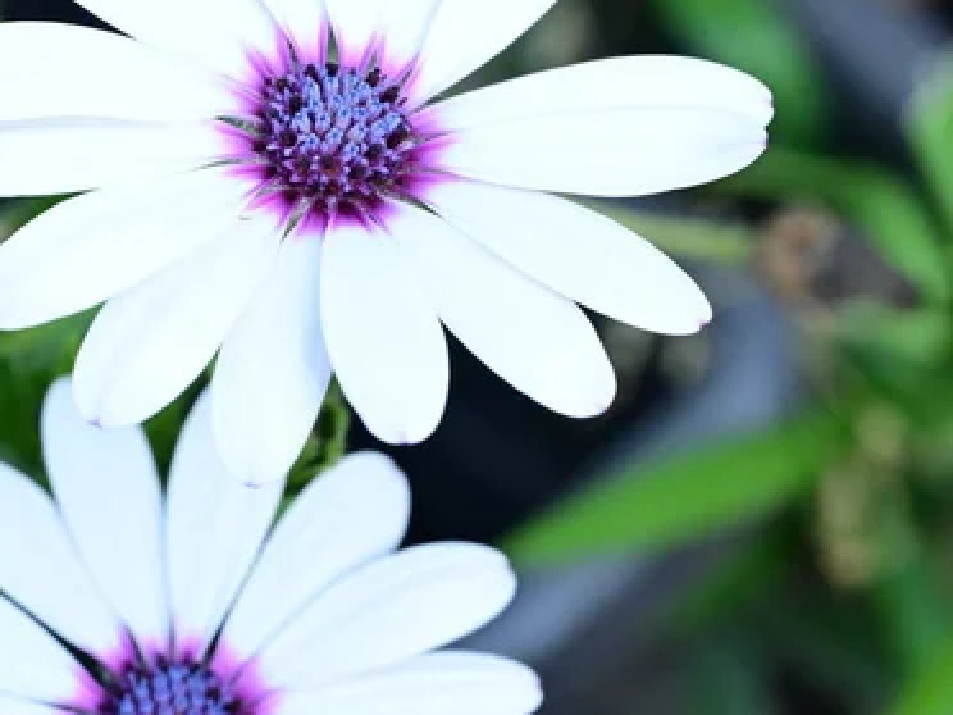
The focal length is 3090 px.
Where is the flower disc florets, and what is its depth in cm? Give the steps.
Pixel: (334, 137)
Edges: (262, 101), (406, 175)
Size in the image = sqrt((406 - 262)^2 + (175 - 101)^2) = 162 px
True size: about 1.1 cm
Distance = focal length * true size / size in the image = 3090 * 1.1 / 162 = 21.0 cm
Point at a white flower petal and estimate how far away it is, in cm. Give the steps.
Pixel: (608, 90)
Edges: (426, 108), (762, 83)
Size in the image = sqrt((762 - 426)^2 + (108 - 83)^2) = 337 px
True size: about 2.2 cm
Distance = focal length * true size / size in the image = 3090 * 2.2 / 337 = 20.2 cm
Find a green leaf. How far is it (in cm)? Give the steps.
Pixel: (685, 495)
Edges: (511, 554), (844, 439)
Size in the image = sqrt((844 - 511)^2 + (554 - 439)^2) = 352 px
True size: about 3.8 cm
Distance = focal length * true size / size in the image = 3090 * 3.8 / 352 = 33.4 cm
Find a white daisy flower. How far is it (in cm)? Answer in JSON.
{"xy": [321, 121], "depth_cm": 22.0}
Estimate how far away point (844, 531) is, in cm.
35.4
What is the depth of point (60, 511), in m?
0.211
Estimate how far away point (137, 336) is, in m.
0.193
